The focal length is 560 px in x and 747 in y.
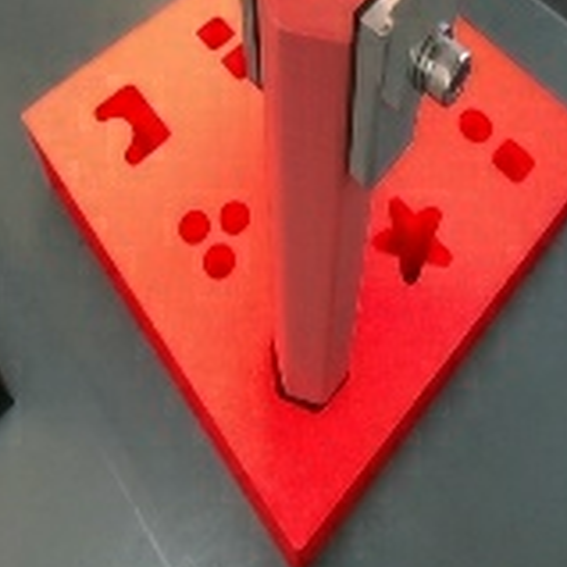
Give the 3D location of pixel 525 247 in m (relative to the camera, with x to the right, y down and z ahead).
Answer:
(0.119, -0.013, 0.269)

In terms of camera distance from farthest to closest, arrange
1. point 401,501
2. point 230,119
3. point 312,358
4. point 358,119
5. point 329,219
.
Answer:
point 230,119 > point 401,501 > point 312,358 > point 329,219 > point 358,119

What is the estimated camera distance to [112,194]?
0.282m

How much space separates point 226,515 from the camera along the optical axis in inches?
10.71

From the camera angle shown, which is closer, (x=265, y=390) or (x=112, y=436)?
(x=265, y=390)

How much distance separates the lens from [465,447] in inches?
11.11

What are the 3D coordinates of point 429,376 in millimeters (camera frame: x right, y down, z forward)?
(64, 30, 245)

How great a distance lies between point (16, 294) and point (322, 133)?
244mm

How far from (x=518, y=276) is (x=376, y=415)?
107mm

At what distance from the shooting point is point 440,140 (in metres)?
0.293

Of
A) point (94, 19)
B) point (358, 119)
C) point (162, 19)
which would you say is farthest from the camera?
point (94, 19)

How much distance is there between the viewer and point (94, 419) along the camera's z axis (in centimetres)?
29.0

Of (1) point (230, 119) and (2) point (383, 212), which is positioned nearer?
(2) point (383, 212)

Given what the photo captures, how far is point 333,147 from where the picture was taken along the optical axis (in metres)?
0.138

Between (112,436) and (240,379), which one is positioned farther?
(112,436)

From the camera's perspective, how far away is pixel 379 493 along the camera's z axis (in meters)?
0.274

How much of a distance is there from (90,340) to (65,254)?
4.7 cm

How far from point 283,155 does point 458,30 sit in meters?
0.228

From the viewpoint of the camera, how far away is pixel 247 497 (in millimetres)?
271

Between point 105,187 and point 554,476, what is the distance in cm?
24.9

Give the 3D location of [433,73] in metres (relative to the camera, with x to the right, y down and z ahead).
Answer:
(0.030, -0.032, 0.109)

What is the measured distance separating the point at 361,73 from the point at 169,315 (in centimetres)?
16.0

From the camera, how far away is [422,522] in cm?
26.9
